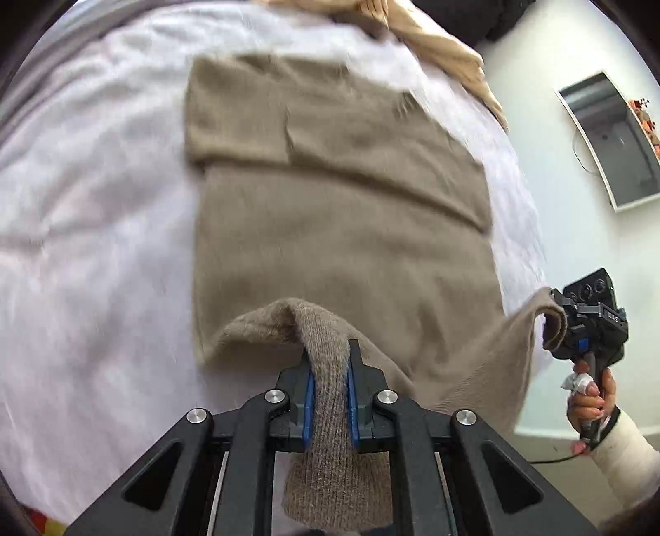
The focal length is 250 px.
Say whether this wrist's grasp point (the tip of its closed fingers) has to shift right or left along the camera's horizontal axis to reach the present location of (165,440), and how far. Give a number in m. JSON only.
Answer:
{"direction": "left", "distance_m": 0.047}

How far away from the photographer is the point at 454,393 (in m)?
0.24

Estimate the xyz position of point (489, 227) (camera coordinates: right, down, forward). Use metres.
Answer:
(0.290, -0.098, 0.399)

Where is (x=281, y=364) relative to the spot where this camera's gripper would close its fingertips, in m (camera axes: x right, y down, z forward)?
(-0.042, 0.035, 0.071)

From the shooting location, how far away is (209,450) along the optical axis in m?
0.06

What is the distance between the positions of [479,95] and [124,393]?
102.5 centimetres

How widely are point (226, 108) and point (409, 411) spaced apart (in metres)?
0.31

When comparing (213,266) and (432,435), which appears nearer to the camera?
(432,435)

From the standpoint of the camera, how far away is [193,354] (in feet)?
0.58

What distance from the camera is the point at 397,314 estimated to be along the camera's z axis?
25.9 cm

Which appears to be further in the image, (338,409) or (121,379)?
(121,379)

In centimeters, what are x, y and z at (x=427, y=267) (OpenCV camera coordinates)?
(11.6, -1.6, 29.3)

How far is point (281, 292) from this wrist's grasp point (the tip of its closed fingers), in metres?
0.10

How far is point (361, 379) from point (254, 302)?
141 mm

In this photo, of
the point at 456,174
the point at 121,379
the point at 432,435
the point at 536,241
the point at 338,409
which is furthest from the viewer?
the point at 536,241

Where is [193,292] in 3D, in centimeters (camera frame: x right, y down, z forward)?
(-11.2, 1.0, 18.6)

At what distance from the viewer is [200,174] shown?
202mm

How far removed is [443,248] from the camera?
1.036 ft

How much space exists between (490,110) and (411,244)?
2.447 feet

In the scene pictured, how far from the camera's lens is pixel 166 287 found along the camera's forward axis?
6.99 inches

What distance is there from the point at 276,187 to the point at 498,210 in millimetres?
456

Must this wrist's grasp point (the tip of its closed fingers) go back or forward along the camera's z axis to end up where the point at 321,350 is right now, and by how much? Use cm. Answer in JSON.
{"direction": "back", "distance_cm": 2.8}

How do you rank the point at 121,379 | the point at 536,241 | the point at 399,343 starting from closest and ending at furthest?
the point at 121,379
the point at 399,343
the point at 536,241

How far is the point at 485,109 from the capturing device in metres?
0.56

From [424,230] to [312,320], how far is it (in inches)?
9.44

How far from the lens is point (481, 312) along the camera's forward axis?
0.32 metres

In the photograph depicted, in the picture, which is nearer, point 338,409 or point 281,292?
point 338,409
